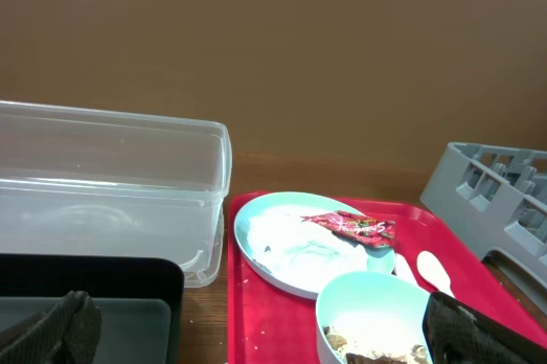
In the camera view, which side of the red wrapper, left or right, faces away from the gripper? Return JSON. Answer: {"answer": "right"}
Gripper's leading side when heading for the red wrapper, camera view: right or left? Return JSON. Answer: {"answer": "right"}
